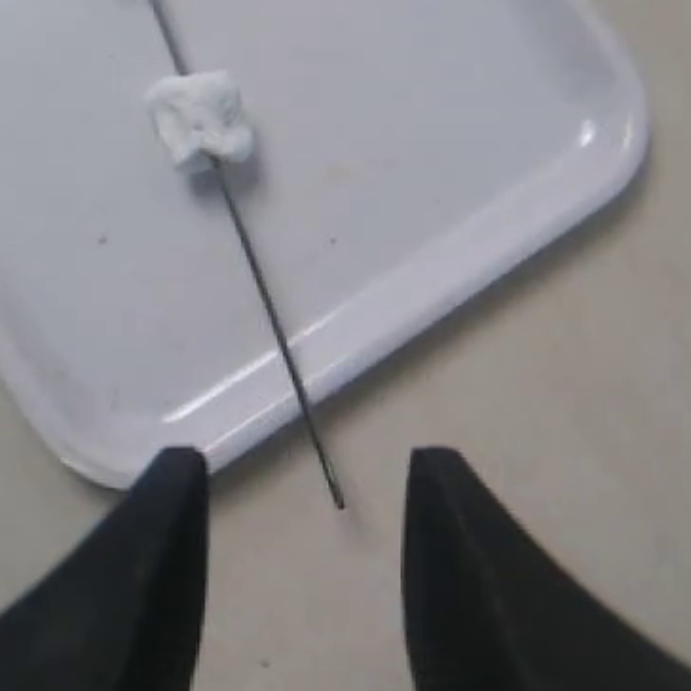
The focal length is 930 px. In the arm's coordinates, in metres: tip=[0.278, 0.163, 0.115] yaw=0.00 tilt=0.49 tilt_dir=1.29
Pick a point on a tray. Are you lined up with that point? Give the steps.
Tray: pixel (443, 95)
Going straight down, the gripper lands at: (233, 440)
Gap right in the picture: about 0.060 m
Gap up in the picture: about 0.098 m
Picture right, in the arm's axes = (cos(yaw), sin(yaw)) = (cos(0.00), sin(0.00)) = (1.000, 0.000)
Picture up, in the arm's axes = (-sin(yaw), cos(yaw)) = (0.000, 1.000)
Move = gap right * picture right + gap up * picture up = 0.060 * (1.000, 0.000) + 0.098 * (0.000, 1.000) = (0.060, 0.098) m
New position = tip + move = (0.278, 0.163) + (0.060, 0.098) = (0.338, 0.261) m
Length of the move = sqrt(0.060^2 + 0.098^2) = 0.115 m
Lined up (within 0.02 m)? 0.115 >= 0.02, so no
